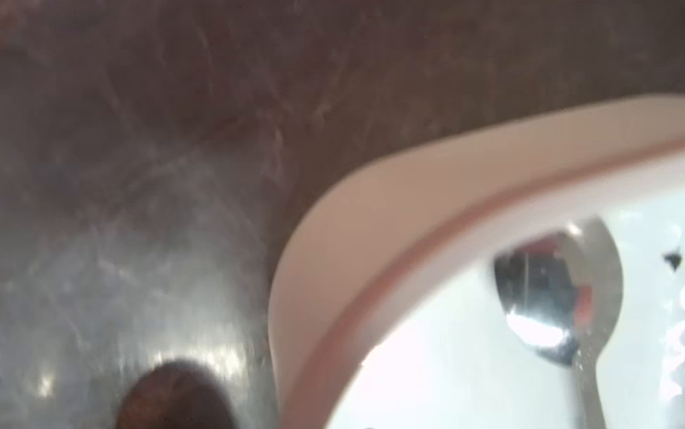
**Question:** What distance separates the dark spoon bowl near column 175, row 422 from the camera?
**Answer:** I'd estimate 13.8 centimeters.

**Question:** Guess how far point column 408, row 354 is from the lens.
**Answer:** 15.4 centimeters.

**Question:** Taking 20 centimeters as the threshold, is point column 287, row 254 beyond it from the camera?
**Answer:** no

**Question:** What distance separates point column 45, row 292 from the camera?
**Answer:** It's 11.4 centimeters away.

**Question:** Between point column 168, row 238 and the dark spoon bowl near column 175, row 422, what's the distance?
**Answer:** Approximately 5.6 centimeters.

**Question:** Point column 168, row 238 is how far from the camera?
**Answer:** Maybe 11.9 centimeters.

